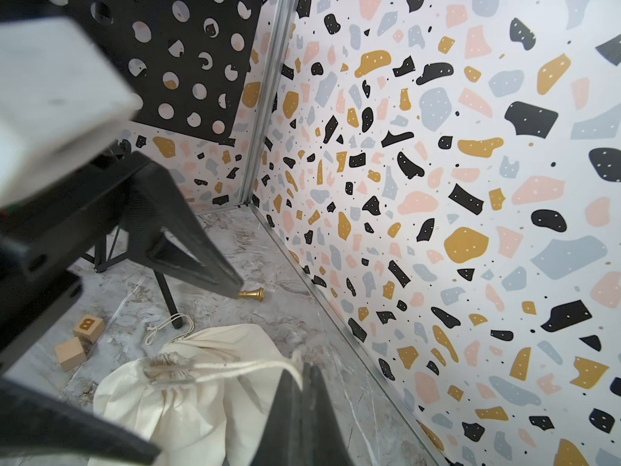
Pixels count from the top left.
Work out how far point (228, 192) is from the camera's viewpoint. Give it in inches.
Roughly 33.0 inches from the viewpoint.
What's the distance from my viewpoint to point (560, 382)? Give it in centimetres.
38.7 centimetres.
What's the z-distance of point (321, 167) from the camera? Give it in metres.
Estimated at 0.627 metres.
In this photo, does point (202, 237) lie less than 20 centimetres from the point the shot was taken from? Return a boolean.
true
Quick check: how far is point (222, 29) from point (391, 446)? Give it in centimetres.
It's about 72.7 centimetres.
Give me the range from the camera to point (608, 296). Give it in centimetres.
I'd estimate 33.9 centimetres.
